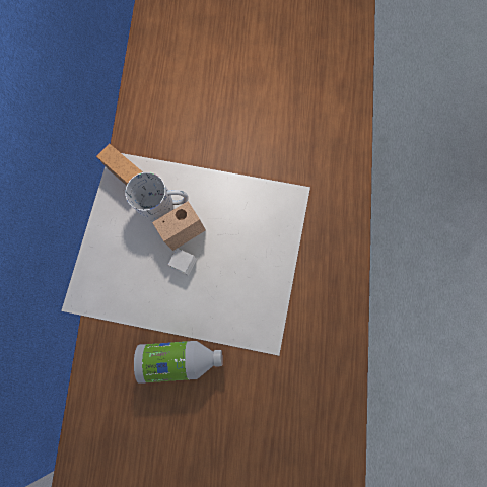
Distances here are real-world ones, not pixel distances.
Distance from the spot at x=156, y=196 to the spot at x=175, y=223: 4.9 inches
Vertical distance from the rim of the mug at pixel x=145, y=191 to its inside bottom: 3.8 inches
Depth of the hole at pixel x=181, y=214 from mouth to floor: 0.9 inches
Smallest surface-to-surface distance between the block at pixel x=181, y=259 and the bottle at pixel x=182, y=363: 5.2 inches
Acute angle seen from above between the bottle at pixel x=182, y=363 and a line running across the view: 3 degrees
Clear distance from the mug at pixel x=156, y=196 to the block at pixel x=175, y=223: 0.5 inches
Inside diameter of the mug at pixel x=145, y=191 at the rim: 2.9 inches
